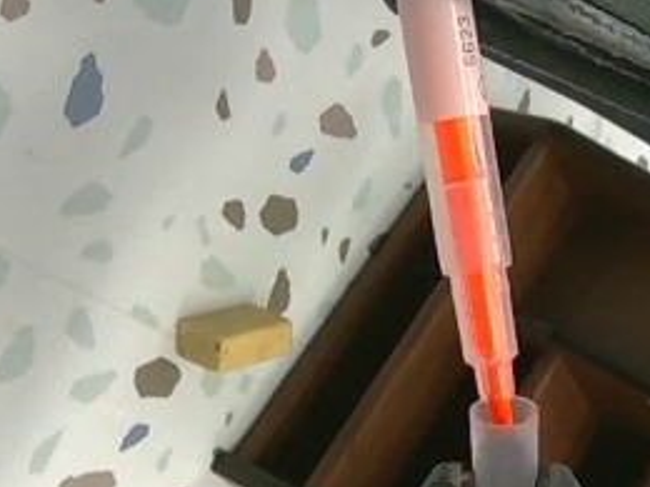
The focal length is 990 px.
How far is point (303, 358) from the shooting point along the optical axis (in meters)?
0.386

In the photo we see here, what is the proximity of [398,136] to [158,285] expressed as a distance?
0.121 metres

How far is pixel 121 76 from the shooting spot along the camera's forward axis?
0.990 ft

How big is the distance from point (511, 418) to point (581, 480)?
26.7 centimetres

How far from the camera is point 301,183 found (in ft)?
1.198

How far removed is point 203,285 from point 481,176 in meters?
0.218

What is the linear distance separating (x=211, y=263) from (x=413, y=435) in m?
0.100

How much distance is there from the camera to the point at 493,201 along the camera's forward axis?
0.136 m

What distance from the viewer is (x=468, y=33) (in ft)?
0.444

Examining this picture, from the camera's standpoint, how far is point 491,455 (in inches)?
5.42

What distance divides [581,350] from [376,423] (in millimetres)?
81

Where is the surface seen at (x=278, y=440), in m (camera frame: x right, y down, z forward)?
(-0.017, 0.074, 0.374)

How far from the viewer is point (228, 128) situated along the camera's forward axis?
1.100 feet

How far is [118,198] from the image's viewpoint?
12.22 inches

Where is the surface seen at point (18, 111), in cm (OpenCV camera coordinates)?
(-7.8, -3.3, 28.2)

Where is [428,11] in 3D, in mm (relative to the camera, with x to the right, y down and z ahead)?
(14, -30, 134)

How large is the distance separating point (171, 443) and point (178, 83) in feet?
0.399

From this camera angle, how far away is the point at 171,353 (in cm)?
34.0
